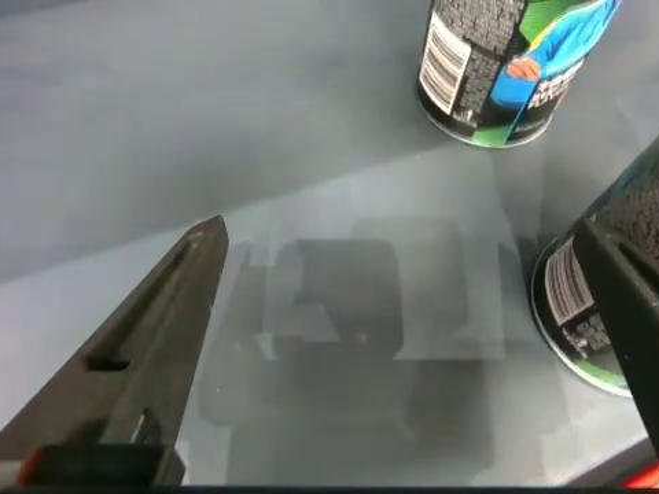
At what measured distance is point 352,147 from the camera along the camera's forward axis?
0.204m

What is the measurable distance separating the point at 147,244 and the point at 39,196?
0.054 metres

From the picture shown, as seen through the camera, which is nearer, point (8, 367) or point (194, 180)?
point (8, 367)

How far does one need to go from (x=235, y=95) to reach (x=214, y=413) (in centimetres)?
14.7

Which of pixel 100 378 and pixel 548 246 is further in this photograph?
pixel 548 246

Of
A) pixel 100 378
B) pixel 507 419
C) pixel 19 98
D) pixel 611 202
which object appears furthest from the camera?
pixel 19 98

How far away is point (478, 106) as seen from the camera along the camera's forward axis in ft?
0.597

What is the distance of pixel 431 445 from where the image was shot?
142 millimetres

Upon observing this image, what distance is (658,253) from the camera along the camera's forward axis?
10.0 centimetres

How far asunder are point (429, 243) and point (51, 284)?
0.144 m

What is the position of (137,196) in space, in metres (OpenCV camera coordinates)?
(-0.079, -0.021, 0.195)

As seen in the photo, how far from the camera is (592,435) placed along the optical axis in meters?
0.140

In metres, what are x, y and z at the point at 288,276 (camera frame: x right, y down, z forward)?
(-0.015, 0.011, 0.174)

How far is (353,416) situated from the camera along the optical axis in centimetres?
14.8

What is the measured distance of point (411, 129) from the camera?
0.683 feet

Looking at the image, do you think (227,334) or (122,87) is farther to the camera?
(122,87)

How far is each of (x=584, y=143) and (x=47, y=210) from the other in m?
0.236

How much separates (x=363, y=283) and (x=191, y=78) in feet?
0.453

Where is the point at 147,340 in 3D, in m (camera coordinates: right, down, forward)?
(-0.033, 0.017, 0.086)

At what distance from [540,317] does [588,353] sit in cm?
2.1

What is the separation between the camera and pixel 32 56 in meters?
0.239

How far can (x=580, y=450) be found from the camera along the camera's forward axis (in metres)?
0.139

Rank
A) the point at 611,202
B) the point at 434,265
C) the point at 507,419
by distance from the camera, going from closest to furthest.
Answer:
the point at 611,202 → the point at 507,419 → the point at 434,265
